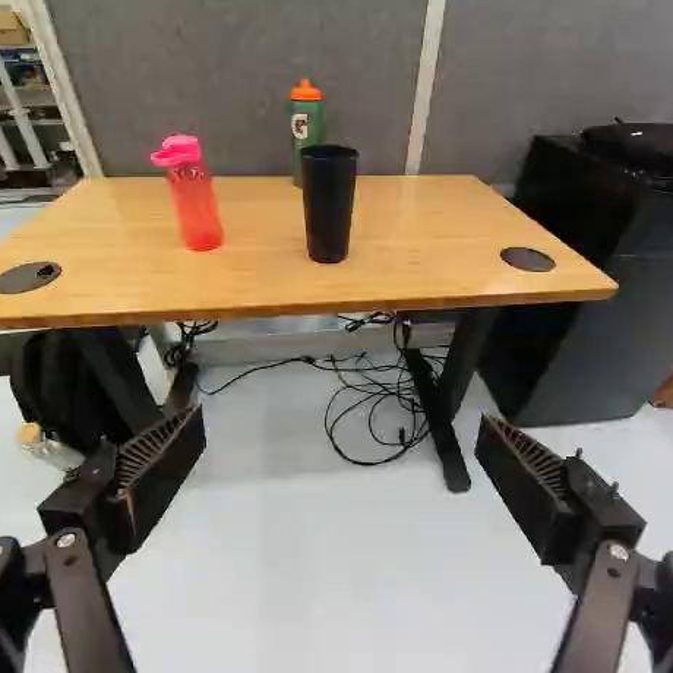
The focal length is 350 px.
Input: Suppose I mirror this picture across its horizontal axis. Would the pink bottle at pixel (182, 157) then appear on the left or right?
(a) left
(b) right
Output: a
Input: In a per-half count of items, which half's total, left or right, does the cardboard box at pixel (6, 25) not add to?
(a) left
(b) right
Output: b
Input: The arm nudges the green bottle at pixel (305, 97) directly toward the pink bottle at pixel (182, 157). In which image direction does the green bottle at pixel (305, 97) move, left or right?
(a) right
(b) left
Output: b
